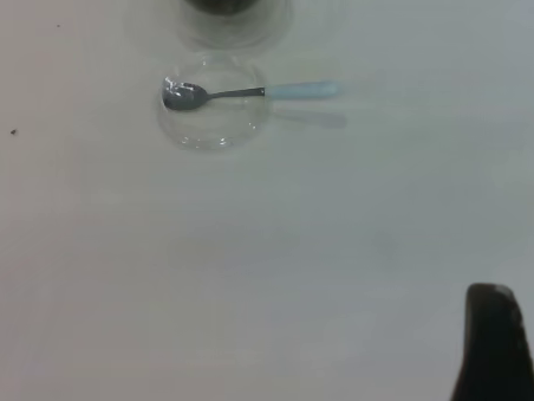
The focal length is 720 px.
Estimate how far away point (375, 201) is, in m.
0.519
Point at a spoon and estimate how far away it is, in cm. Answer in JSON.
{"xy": [182, 96], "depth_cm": 56.2}
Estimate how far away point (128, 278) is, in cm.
49.1
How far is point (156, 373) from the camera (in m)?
0.458
